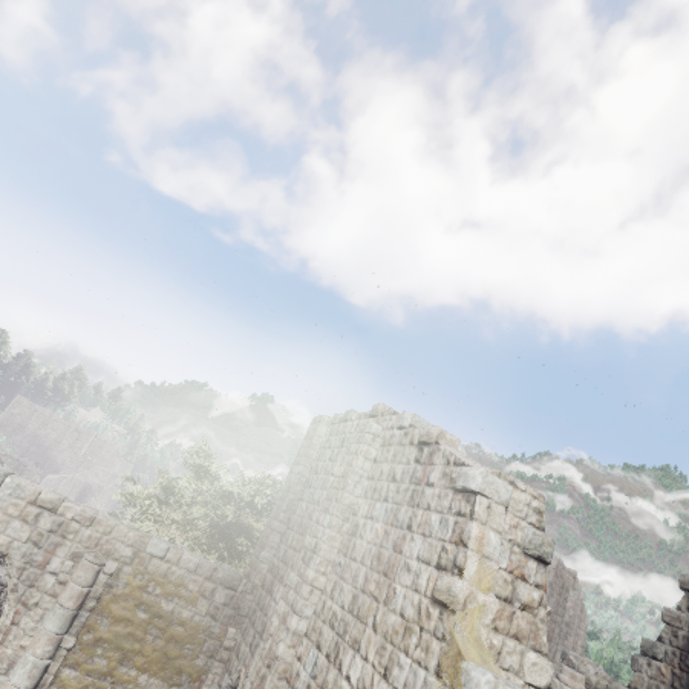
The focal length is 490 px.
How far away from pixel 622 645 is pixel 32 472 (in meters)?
55.8

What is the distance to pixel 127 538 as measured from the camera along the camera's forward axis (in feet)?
50.6

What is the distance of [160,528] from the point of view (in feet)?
71.9

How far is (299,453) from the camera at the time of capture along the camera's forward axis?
61.1 ft

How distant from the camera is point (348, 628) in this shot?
33.4 ft

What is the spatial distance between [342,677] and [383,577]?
1895mm

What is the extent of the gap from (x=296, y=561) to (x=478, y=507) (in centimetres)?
779

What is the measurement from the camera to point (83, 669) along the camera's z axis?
14.4 meters

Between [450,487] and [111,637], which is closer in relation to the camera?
[450,487]

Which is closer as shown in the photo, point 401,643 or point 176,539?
point 401,643

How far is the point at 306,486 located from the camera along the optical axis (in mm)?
17086

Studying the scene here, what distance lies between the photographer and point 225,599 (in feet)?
52.8

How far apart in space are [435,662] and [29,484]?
13.0 metres

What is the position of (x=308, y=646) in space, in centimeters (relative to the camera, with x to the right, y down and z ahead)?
(-78, 688, 1126)

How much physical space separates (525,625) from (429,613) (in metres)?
1.91

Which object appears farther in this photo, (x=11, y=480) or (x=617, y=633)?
(x=617, y=633)

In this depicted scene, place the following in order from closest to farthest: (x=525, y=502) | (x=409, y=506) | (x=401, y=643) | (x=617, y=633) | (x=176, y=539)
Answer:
1. (x=401, y=643)
2. (x=525, y=502)
3. (x=409, y=506)
4. (x=176, y=539)
5. (x=617, y=633)

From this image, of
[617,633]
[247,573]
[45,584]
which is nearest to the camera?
[45,584]

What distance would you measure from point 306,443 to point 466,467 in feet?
32.7

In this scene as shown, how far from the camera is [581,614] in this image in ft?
105

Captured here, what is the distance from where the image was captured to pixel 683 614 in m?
13.4

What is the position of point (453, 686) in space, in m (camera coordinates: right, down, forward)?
(1.55, 4.81, 6.92)

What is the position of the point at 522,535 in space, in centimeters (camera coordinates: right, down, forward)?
(331, 356, 903)
